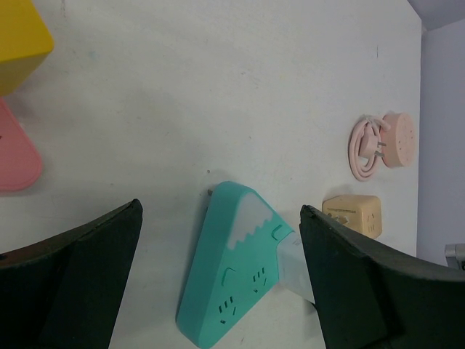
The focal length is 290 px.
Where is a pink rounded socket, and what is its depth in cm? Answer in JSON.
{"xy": [399, 139], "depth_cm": 50.1}
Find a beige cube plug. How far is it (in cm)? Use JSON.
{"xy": [356, 211], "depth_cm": 35.3}
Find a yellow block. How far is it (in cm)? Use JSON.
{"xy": [26, 41], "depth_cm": 10.3}
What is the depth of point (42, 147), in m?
0.178
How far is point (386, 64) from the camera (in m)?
0.533
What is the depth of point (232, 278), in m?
0.234
